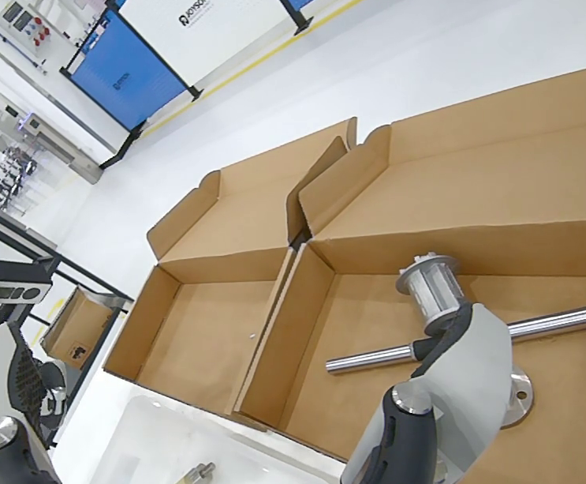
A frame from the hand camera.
What depth does the camera see the surface at <263, 469> at? (Unit: cm)
38.6
From this vantage point, how far off is the surface at <223, 443>? (Unit: cm)
43.5
Estimate how far from the lens the surface at <177, 262> is. (Unit: cm)
62.3
The surface at <326, 223> or the surface at <34, 99>, farther from camera?
surface at <34, 99>
What's the straight distance from the surface at <580, 296> over to the surface at <34, 99>? (Unit: cm)
395.5
